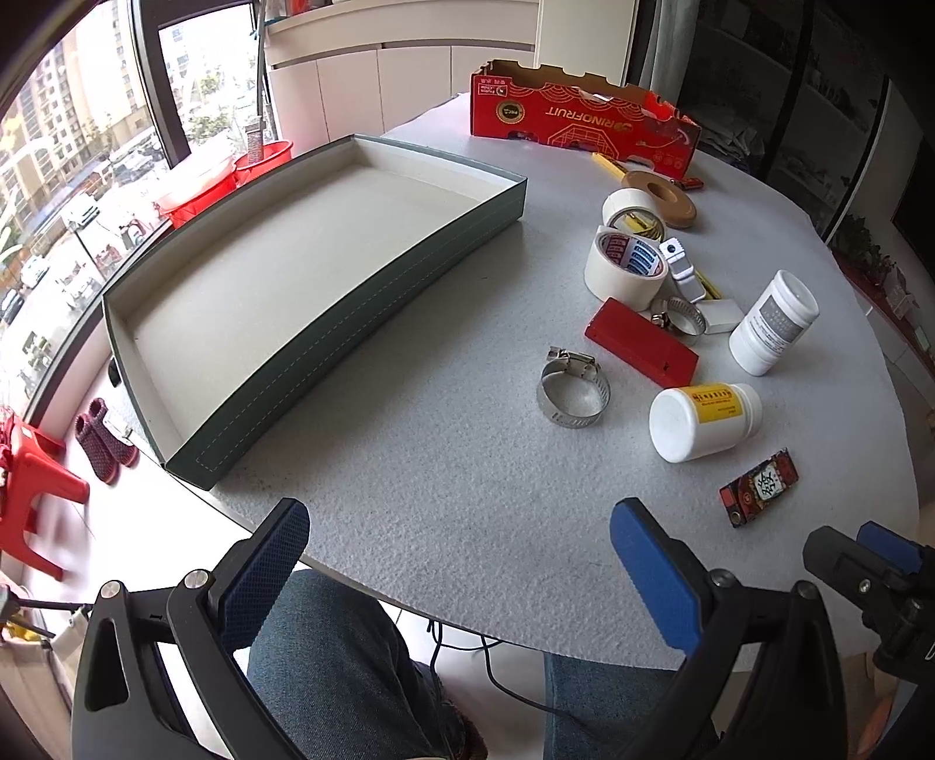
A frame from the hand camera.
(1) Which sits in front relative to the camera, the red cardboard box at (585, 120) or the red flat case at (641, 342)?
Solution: I'd say the red flat case.
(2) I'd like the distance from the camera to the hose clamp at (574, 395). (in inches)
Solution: Roughly 6.9in from the viewpoint.
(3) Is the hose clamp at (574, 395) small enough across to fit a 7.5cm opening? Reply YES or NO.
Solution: YES
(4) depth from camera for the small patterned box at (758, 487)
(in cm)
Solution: That's 13.7cm.
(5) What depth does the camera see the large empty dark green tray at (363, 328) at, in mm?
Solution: Maybe 181mm.
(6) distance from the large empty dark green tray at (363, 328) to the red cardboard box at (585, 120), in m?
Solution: Roughly 0.383m in a straight line.
